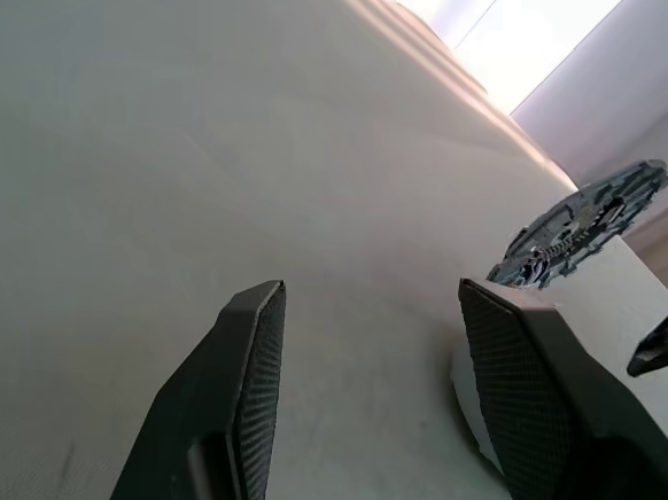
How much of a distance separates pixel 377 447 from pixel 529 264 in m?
0.11

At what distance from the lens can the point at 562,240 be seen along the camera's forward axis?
7.98 inches

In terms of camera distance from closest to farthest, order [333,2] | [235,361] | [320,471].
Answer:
1. [235,361]
2. [320,471]
3. [333,2]

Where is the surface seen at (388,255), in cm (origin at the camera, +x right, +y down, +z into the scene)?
(3.1, 0.3, 25.4)

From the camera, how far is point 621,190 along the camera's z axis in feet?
0.62

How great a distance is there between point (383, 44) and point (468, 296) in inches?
20.77

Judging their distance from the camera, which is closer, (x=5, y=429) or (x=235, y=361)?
(x=235, y=361)

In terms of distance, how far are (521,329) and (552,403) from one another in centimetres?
1.3

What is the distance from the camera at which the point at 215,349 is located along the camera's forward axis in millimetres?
72

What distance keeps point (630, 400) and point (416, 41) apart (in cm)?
71.1

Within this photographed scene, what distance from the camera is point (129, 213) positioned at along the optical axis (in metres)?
0.16

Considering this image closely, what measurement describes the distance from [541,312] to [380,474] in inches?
4.41

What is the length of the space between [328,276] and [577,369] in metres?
0.15

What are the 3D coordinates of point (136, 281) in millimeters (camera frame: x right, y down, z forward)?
(-65, 11, 147)

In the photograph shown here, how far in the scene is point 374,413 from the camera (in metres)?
0.18

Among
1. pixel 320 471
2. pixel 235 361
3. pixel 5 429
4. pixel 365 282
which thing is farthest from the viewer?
pixel 365 282

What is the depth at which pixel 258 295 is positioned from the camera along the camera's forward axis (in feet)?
0.30

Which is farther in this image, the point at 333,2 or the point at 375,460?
the point at 333,2

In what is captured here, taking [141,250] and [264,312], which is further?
[141,250]

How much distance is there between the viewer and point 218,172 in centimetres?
21.2

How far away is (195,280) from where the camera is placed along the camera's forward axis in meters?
0.16

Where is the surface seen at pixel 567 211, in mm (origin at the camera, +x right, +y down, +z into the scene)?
(95, -16, 186)

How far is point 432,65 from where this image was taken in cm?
63.6
